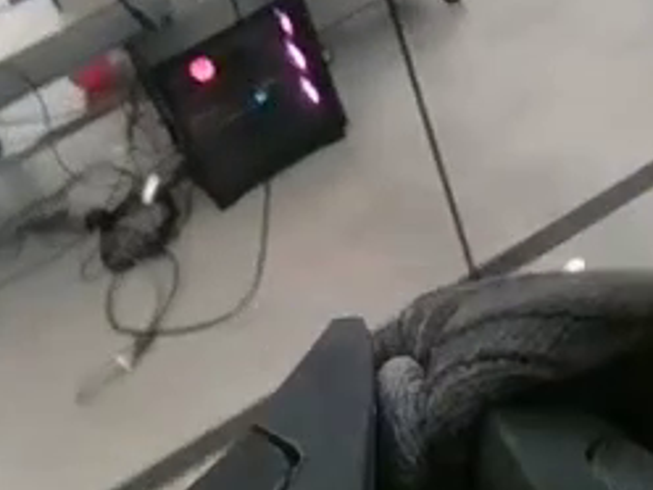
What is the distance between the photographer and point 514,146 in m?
2.279

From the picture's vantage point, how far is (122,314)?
2.285 metres

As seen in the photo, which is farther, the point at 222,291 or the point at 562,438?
the point at 222,291

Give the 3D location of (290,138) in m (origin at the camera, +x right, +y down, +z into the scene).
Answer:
(-0.108, -0.321, 2.547)

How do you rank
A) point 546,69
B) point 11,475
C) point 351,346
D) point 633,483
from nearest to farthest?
1. point 633,483
2. point 351,346
3. point 11,475
4. point 546,69

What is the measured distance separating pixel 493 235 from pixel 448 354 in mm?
1996

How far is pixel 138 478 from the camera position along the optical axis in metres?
1.834

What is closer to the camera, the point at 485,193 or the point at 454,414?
the point at 454,414

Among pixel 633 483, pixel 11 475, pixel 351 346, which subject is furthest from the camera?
pixel 11 475

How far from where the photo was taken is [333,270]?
2.141m

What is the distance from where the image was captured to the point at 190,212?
2.567 m

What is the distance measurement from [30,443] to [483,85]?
5.245 feet

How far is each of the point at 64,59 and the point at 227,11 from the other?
486mm

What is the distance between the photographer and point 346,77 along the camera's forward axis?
113.26 inches

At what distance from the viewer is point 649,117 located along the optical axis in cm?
219.1

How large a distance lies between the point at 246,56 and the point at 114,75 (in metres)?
0.490

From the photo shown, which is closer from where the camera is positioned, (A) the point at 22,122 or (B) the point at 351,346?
(B) the point at 351,346

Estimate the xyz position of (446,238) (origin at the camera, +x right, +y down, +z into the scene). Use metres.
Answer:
(0.291, -0.018, 2.092)

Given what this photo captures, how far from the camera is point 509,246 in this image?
1999 millimetres

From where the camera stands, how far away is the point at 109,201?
2692mm

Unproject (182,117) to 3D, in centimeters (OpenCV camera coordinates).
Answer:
(-40.0, -35.7, 235.5)

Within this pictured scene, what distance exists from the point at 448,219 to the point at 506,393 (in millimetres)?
2080

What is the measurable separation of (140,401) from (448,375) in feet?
6.574
